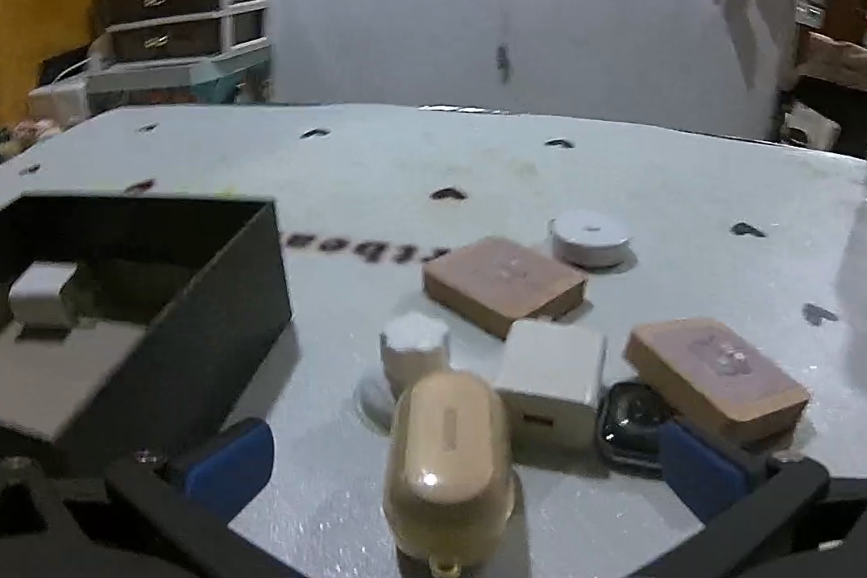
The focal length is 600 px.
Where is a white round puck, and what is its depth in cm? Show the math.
Location: (593, 239)
Endpoints: (550, 240), (630, 240)
Span in pixels = 630 − 550 = 80 px
Physical span ≈ 4.9 cm
Depth = focal length × physical span ÷ span in pixels = 600 × 4.9 ÷ 80 = 36.8 cm
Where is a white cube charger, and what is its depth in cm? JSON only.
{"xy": [553, 384], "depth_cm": 22.7}
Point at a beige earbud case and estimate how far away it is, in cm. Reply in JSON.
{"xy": [448, 473], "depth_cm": 17.4}
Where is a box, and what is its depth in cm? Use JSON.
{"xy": [218, 296], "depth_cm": 22.8}
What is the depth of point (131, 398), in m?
0.173
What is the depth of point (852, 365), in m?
0.272
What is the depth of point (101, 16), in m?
1.261
